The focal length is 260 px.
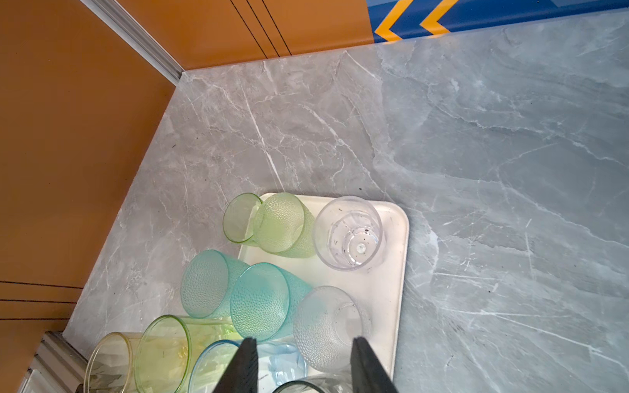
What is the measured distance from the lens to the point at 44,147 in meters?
0.56

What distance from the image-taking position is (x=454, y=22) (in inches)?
18.25

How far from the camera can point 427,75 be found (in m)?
0.44

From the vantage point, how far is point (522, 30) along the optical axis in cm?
40.7

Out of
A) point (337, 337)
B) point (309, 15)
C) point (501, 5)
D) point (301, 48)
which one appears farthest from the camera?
point (301, 48)

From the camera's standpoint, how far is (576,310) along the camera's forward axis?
27.5 centimetres

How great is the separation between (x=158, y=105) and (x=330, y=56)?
0.56m

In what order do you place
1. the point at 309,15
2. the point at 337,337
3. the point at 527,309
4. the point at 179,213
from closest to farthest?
the point at 337,337
the point at 527,309
the point at 309,15
the point at 179,213

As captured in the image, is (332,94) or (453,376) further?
(332,94)

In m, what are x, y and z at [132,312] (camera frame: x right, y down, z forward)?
(-0.373, 0.222, 0.515)

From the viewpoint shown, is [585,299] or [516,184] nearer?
[585,299]

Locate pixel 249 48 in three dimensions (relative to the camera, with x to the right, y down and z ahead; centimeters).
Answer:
(-16.4, -34.5, 65.1)

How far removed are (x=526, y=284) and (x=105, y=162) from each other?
0.89m

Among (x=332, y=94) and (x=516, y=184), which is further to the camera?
(x=332, y=94)

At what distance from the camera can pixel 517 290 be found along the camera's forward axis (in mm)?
299

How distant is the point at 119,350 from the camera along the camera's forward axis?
0.32 m

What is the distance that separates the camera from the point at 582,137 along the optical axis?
1.076 ft

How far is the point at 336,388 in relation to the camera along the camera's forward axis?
22.5 centimetres

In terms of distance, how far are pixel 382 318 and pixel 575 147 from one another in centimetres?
30.9

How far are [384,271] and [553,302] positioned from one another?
0.18 m

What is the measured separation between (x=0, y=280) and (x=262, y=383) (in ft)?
2.02

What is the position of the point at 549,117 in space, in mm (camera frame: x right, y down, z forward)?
(306, -96, 350)

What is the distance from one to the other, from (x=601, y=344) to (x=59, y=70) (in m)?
1.00
